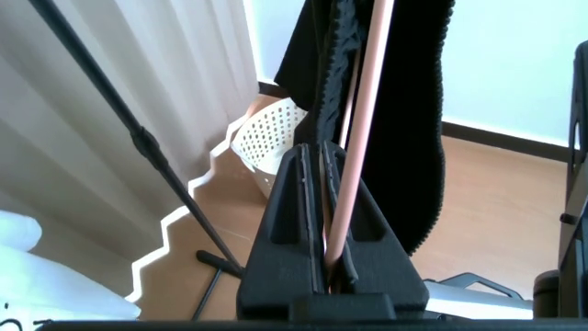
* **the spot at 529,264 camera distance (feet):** 4
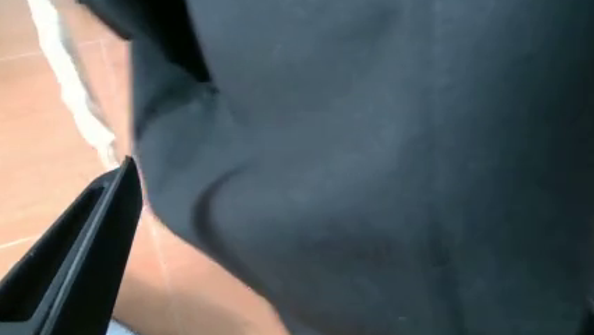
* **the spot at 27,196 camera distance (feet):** 4
